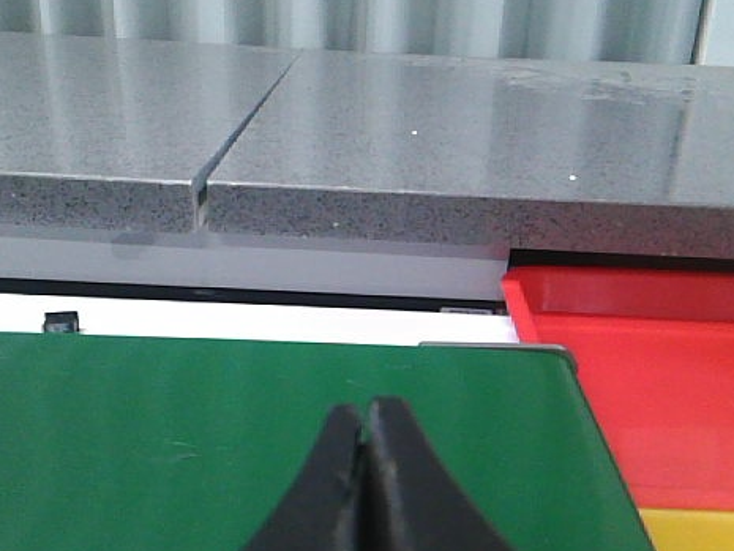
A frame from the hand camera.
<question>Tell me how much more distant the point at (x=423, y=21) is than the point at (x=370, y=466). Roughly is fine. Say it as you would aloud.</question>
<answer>Thirty-seven inches.</answer>
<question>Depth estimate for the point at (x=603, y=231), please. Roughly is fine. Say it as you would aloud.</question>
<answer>Twenty-one inches.</answer>
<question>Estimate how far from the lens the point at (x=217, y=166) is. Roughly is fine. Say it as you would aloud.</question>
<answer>Twenty-three inches.</answer>
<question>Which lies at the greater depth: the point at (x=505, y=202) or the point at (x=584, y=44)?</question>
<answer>The point at (x=584, y=44).</answer>
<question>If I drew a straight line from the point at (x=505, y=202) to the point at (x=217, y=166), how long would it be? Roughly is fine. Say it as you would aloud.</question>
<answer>Eight inches.</answer>
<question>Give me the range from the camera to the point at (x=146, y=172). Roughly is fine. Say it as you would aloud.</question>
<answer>Twenty-one inches.</answer>
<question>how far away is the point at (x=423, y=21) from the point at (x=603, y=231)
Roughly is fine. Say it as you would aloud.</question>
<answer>Twenty-three inches.</answer>
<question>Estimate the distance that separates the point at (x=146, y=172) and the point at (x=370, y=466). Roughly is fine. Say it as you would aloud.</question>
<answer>Nineteen inches.</answer>
